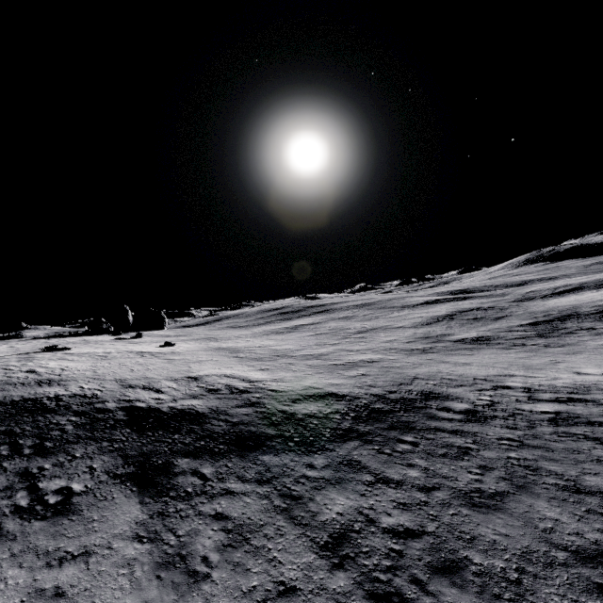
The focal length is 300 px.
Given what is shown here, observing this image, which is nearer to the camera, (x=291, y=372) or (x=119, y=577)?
(x=119, y=577)

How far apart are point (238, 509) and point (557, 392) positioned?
1630 cm

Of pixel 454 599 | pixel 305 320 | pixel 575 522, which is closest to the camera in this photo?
pixel 454 599

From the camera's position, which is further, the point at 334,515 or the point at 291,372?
the point at 291,372

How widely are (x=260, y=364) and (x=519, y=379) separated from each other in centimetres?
1944

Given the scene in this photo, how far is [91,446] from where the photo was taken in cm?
1365

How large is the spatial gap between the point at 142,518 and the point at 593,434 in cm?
1656

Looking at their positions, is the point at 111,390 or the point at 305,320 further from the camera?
the point at 305,320

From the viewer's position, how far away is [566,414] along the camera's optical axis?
13266mm

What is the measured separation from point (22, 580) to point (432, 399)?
17.0 m

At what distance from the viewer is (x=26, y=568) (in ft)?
26.2

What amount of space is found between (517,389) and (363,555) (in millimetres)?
13426

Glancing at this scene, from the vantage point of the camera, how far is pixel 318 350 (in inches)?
1273

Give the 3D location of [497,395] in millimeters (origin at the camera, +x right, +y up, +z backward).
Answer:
(10466, -5019, -16141)

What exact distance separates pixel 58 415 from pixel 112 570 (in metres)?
11.5

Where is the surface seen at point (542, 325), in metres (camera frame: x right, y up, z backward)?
(24.74, -2.47, -30.98)

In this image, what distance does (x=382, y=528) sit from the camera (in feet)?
28.5

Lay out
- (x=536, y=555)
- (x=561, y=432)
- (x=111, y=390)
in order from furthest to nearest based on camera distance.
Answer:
(x=111, y=390) > (x=561, y=432) > (x=536, y=555)

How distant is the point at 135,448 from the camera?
13.6 meters

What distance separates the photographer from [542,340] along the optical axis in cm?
2578

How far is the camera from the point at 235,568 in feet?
26.0

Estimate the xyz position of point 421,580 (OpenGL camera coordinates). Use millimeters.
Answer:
(2847, -6620, -7145)

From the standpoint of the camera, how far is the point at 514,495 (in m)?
9.30
